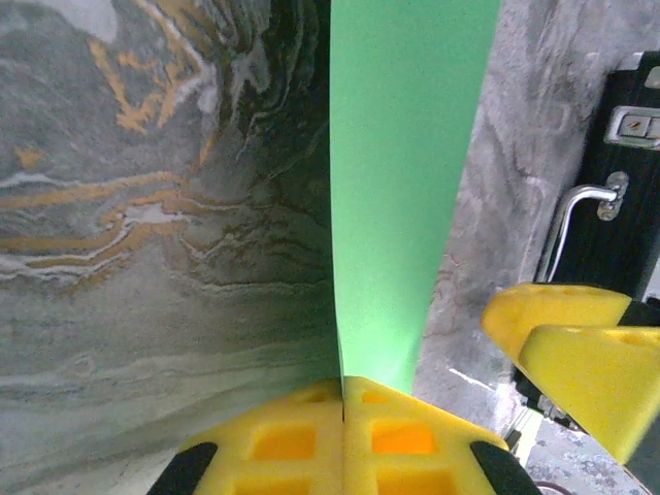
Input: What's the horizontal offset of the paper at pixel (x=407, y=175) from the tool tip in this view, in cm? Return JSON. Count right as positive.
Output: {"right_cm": 1.9}
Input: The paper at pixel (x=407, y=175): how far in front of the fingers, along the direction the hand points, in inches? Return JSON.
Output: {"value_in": 1.9}
